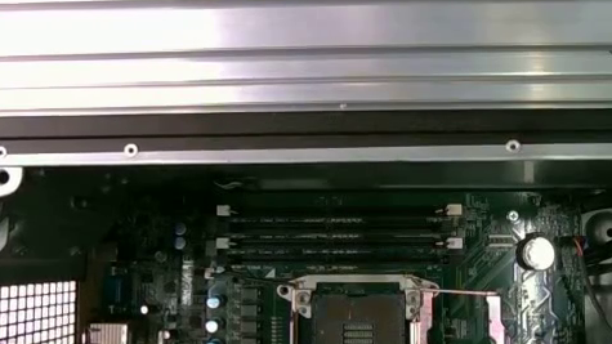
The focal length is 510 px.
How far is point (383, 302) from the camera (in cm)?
32.3
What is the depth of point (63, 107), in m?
0.364
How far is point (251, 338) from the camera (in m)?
0.321
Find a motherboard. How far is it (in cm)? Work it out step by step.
Position in the image: (242, 295)
Edge pixels: (91, 328), (584, 333)
Apparent size = sqrt((584 - 91)^2 + (333 - 328)^2) = 493 px
Actual size ≈ 30.2 cm
Depth = focal length * actual size / apparent size = 510 * 30.2 / 493 = 31.2 cm
